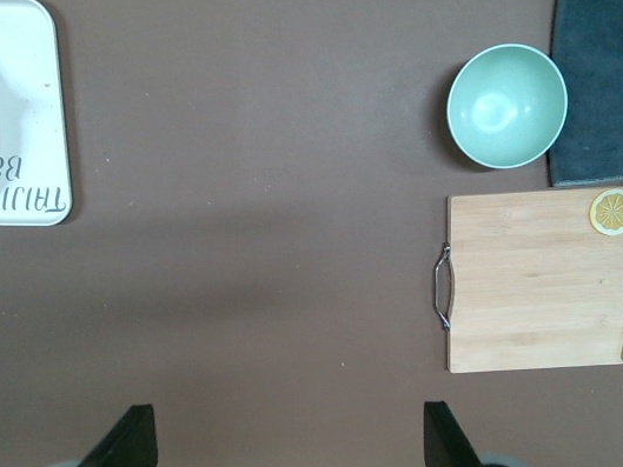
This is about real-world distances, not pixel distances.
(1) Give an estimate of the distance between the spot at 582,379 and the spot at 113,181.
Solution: The distance of the spot at 582,379 from the spot at 113,181 is about 66.7 cm.
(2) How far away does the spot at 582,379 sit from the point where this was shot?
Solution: From the viewpoint of this photo, the spot at 582,379 is 59.9 cm away.
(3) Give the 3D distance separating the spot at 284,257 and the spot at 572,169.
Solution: The distance separating the spot at 284,257 and the spot at 572,169 is roughly 37.3 cm.
